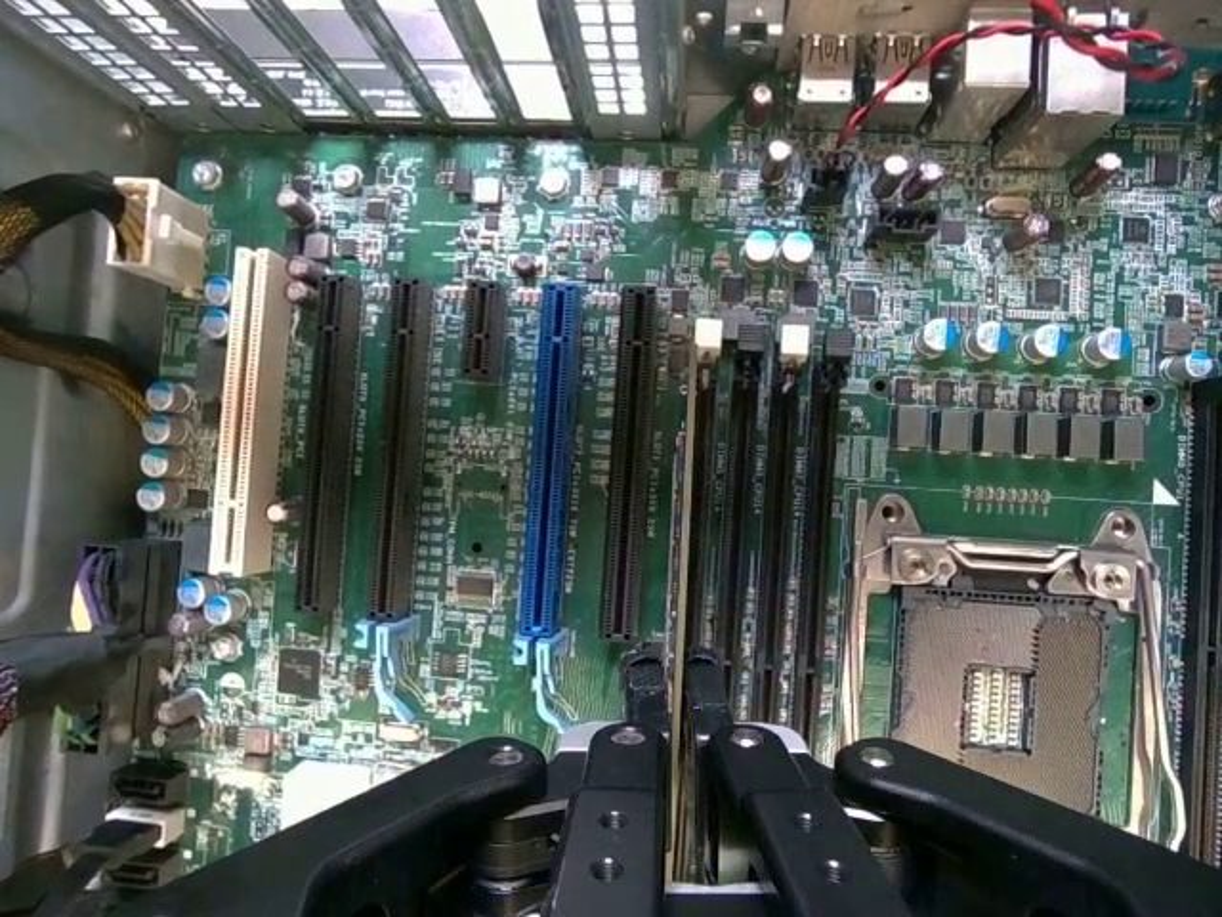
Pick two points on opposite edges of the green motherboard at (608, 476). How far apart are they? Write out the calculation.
Physical span ≈ 23.7 cm
Opposite edges: (278, 485), (1190, 461)
Apparent span = √((1190 − 278)² + (485 − 461)²) = 912 px
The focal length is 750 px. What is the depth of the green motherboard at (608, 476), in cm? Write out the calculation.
Depth = focal length × physical span / apparent span = 750 × 23.7 / 912 = 19.5 cm
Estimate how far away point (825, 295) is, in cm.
19.5
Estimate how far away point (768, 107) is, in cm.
19.0
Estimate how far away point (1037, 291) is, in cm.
19.0
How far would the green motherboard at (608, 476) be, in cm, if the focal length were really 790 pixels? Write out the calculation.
Depth = focal length × physical span / apparent span = 790 × 23.7 / 912 = 20.5 cm
